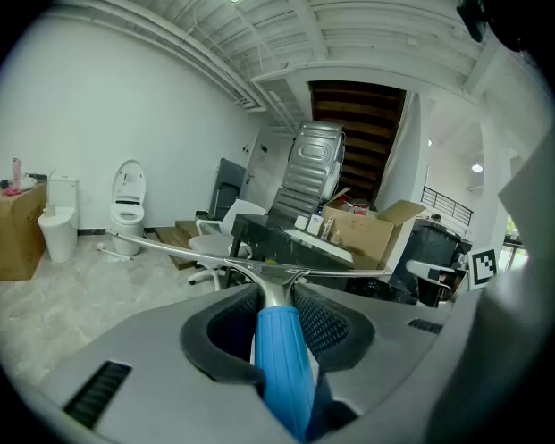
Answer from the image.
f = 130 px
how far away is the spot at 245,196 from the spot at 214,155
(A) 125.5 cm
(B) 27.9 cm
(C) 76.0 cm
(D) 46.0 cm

(A) 125.5 cm

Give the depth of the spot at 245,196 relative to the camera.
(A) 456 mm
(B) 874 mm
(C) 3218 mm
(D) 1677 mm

(C) 3218 mm

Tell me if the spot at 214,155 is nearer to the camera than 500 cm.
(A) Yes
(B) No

(A) Yes

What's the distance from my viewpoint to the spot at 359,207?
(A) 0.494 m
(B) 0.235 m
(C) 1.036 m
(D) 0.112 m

(C) 1.036 m

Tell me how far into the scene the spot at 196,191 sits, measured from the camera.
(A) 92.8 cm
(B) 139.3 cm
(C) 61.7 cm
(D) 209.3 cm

(D) 209.3 cm

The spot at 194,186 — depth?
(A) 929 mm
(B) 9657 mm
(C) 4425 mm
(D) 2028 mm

(D) 2028 mm

